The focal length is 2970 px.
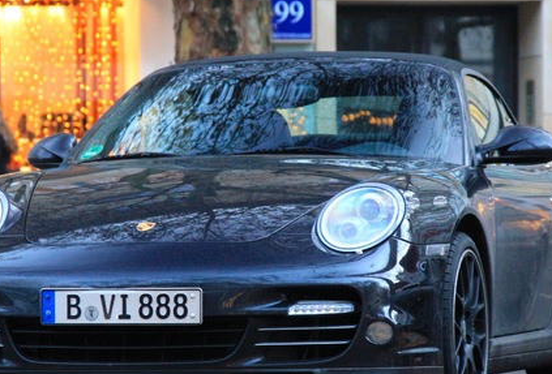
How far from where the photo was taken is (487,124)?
12290 mm

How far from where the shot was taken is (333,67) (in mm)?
11753

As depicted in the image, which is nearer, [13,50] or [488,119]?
[488,119]

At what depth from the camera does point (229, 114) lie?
11432 millimetres

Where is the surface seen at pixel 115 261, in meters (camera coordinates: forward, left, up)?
(9.44, 0.51, -0.24)

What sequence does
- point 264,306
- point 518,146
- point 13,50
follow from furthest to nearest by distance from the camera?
point 13,50 → point 518,146 → point 264,306

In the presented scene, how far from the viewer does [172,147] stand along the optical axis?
11.3 meters

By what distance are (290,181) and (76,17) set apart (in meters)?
24.1

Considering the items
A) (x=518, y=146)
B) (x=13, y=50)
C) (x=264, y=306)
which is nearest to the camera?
(x=264, y=306)

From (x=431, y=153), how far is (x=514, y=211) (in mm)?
607

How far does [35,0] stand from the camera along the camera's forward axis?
3342 centimetres

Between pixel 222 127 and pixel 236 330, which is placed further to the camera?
pixel 222 127

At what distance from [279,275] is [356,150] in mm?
1727

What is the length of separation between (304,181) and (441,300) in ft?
2.08

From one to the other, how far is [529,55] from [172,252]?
2684cm

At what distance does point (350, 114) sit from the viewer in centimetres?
1123

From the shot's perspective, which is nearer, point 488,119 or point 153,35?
point 488,119

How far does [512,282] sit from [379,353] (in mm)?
2042

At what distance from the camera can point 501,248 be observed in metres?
11.2

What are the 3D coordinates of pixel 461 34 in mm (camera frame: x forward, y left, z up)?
(36394, -2272, 1872)

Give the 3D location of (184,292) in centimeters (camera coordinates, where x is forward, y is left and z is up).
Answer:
(928, 29, -33)

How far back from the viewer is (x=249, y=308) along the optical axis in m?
9.26

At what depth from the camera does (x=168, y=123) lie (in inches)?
456
